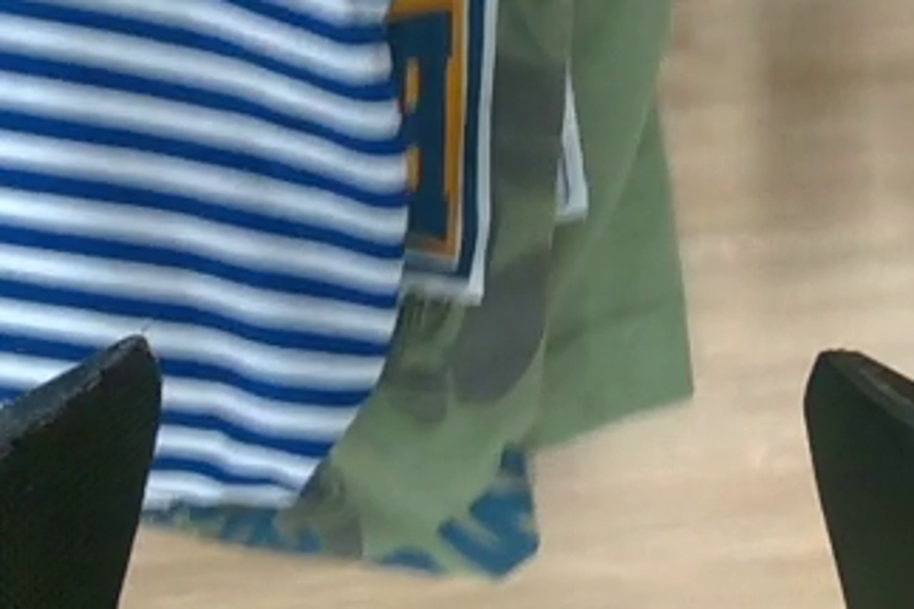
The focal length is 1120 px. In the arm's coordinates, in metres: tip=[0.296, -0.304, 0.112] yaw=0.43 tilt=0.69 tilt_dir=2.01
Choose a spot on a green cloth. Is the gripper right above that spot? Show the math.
Green cloth: pixel (567, 349)
Spot straight below the gripper: (497, 280)
Gap right in the picture ≈ 0.015 m
Gap up in the picture ≈ -0.021 m
Picture right, in the arm's axes = (cos(yaw), sin(yaw)) = (cos(0.43), sin(0.43)) = (0.909, 0.417)
Picture up, in the arm's axes = (-sin(yaw), cos(yaw)) = (-0.417, 0.909)
Move = gap right × picture right + gap up × picture up = 0.015 × (0.909, 0.417) + (-0.021) × (-0.417, 0.909) = (0.022, -0.013) m
Goal = tip + move = (0.296, -0.304) + (0.022, -0.013) = (0.318, -0.317) m
Length of the move = √(0.022² + (-0.013)²) = 0.026 m
Lined up (within 0.02 m)? 0.026 ≥ 0.02, so no
